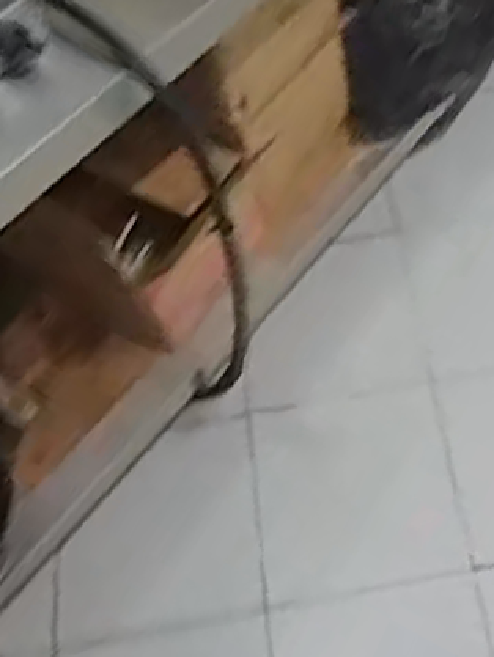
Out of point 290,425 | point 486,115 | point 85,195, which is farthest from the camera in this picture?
point 486,115

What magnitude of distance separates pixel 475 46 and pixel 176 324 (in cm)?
86.9

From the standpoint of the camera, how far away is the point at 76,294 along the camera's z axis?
1.489 meters

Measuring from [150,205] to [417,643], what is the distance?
2.397ft

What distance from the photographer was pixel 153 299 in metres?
1.518

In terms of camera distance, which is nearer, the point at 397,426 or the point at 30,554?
the point at 30,554

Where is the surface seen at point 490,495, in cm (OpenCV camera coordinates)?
(38.8, 26.4, 162.6)

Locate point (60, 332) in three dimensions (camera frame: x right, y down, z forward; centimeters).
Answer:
(-26.2, 0.0, 149.3)

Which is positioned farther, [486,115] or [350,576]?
[486,115]

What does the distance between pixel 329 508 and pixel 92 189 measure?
1.966 ft

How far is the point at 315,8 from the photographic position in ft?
5.162

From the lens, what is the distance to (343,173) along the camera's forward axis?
172.9 cm

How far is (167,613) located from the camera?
1.524 m

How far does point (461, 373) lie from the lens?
1715mm

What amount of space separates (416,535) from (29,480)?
576 millimetres

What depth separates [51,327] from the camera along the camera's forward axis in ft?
4.877

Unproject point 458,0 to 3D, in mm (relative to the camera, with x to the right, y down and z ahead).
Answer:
(413, -642, 1875)

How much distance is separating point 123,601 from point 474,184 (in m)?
0.923

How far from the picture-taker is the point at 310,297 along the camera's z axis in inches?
66.84

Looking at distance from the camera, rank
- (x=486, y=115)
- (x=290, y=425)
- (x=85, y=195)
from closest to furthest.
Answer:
(x=85, y=195)
(x=290, y=425)
(x=486, y=115)

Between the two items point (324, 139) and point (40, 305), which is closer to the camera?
point (40, 305)

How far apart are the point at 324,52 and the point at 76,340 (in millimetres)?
605

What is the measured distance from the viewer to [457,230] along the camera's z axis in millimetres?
1803
